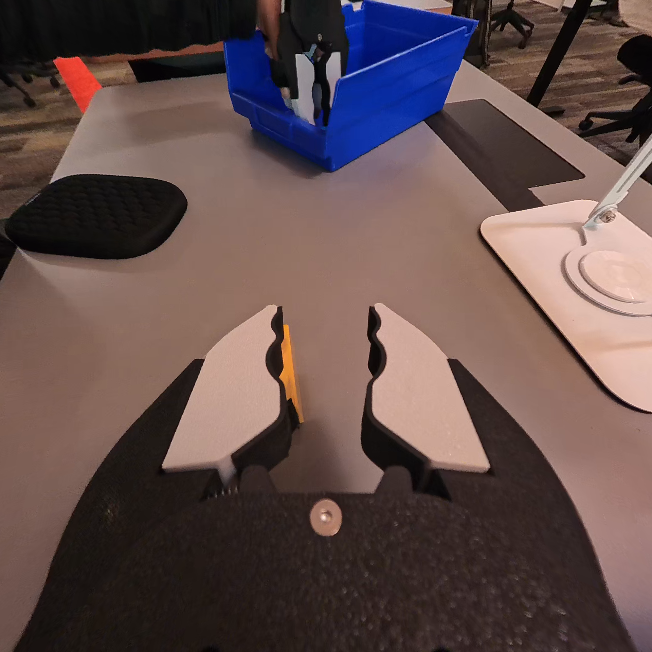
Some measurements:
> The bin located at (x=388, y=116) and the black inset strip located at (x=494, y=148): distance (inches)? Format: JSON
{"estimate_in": 6.4}
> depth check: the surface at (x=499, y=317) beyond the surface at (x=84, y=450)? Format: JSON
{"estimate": true}
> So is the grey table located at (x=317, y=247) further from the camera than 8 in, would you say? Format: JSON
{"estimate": true}
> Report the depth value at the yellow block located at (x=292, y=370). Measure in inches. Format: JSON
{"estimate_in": 7.2}
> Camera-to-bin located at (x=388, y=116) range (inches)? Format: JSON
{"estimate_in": 14.6}
